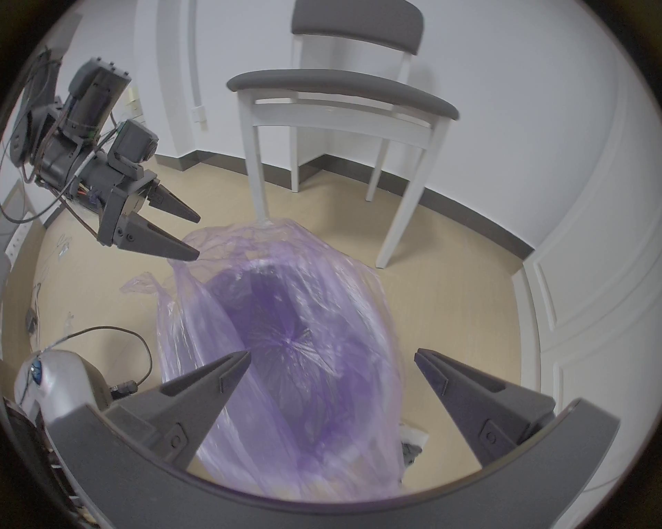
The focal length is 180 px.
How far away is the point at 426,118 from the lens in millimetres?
227

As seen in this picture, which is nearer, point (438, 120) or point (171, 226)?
point (438, 120)

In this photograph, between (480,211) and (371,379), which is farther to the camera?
(480,211)

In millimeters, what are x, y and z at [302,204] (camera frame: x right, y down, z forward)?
(-116, -245, 696)

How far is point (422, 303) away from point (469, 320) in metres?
0.171

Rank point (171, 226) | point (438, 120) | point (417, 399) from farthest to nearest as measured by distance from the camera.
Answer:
point (171, 226)
point (417, 399)
point (438, 120)

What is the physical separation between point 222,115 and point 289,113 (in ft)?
2.466

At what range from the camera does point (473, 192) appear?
25.09 inches

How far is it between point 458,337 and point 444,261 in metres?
0.282

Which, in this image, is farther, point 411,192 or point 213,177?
point 213,177

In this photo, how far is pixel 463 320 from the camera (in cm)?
44.6

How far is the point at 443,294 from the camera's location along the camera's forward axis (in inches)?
19.62

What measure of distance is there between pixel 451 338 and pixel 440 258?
300mm

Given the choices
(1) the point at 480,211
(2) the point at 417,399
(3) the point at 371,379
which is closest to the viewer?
(3) the point at 371,379

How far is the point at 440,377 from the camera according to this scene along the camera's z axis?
67mm

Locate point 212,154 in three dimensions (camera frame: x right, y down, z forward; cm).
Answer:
(-69.7, -64.6, 82.1)

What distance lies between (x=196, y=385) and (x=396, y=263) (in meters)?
0.571

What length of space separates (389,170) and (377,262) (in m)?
0.523

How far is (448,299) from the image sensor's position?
0.487m

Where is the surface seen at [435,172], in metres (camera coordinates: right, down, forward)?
(0.468, -0.418, 0.676)

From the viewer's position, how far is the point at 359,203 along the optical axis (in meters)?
0.743

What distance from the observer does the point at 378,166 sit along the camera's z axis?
0.632m

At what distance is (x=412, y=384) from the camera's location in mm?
339
